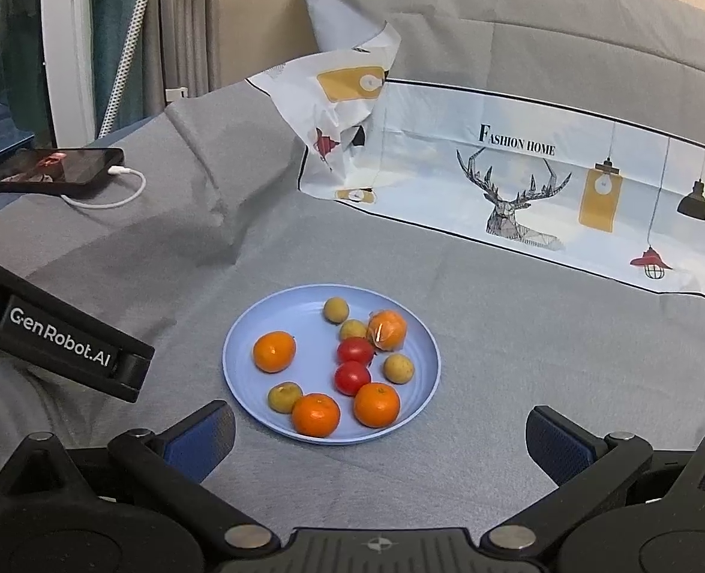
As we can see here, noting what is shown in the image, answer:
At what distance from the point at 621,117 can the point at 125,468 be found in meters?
0.740

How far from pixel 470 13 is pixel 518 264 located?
416 mm

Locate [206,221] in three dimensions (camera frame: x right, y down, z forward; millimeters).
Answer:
(-157, -70, 462)

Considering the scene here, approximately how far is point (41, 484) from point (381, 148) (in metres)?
0.743

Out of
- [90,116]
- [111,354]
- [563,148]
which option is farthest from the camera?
[90,116]

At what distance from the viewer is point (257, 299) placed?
492 millimetres

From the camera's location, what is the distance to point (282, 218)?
616 millimetres

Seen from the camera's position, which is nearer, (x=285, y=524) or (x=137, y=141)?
(x=285, y=524)

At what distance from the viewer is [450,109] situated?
68.0 cm

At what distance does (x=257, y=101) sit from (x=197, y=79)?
1.830 ft

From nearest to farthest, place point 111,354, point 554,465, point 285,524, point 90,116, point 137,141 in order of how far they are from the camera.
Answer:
point 554,465, point 111,354, point 285,524, point 137,141, point 90,116

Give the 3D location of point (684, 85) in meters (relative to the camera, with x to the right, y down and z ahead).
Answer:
(0.508, -0.322, 0.504)

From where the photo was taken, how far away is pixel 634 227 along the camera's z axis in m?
0.621

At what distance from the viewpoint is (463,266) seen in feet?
1.846

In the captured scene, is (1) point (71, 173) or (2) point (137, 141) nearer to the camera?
(1) point (71, 173)

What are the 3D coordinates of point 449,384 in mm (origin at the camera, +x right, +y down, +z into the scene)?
(89, 91, 404)

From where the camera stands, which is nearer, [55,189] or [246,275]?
[55,189]

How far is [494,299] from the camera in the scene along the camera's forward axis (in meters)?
0.509

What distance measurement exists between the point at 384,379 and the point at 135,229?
0.873 ft

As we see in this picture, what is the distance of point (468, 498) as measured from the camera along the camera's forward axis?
307 millimetres

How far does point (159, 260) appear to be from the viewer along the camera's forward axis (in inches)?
16.51

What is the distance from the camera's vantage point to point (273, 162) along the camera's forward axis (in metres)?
0.555

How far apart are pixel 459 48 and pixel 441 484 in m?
0.633
